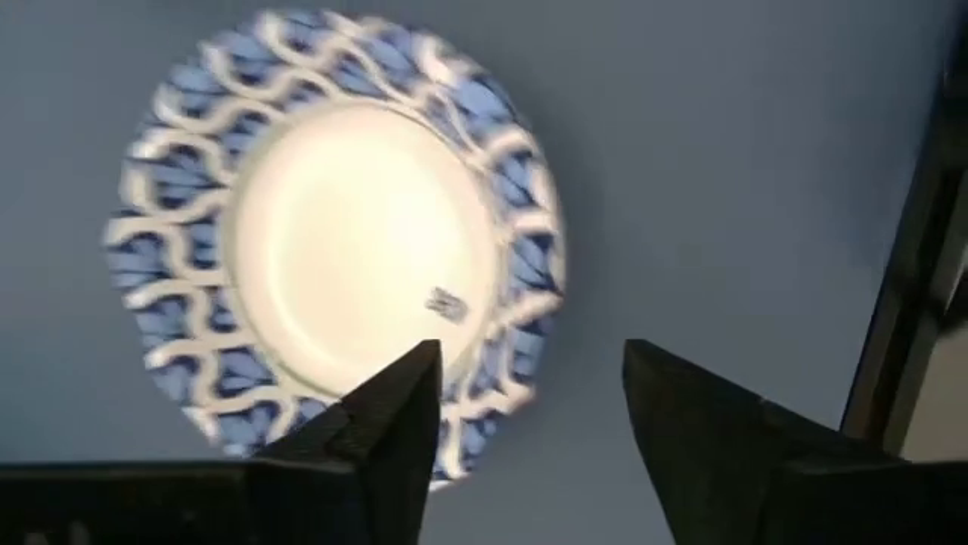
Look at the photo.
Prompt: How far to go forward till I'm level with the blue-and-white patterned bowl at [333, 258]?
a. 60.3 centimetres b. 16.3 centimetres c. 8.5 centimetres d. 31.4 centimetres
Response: c.

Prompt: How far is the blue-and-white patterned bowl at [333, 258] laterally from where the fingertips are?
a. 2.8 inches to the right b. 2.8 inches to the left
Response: b.

